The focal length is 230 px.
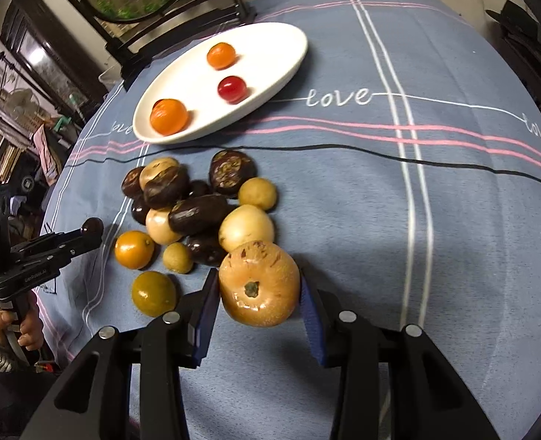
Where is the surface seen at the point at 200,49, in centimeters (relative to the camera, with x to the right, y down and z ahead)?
(-11.8, -29.3, 29.6)

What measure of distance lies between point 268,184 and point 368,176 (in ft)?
0.239

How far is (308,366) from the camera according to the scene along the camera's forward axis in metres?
0.121

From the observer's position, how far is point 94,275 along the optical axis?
222mm

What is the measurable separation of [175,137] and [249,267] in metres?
0.158

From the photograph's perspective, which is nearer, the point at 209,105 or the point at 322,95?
the point at 322,95

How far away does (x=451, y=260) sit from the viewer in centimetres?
11.0

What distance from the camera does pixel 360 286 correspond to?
0.130 m

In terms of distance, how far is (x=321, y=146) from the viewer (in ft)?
0.565

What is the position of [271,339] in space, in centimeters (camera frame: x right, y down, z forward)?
(0.1, 7.9, 13.6)

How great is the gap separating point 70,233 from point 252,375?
0.251 metres

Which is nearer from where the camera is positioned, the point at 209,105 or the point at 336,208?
the point at 336,208

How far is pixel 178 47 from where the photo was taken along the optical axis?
408mm

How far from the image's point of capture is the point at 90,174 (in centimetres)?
31.1

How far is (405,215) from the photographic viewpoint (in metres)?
0.132

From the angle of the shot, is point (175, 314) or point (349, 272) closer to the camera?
point (175, 314)

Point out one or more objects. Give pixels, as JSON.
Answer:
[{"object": "thin black wire", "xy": [374, 153]}]

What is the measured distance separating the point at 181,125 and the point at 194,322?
22.9 centimetres
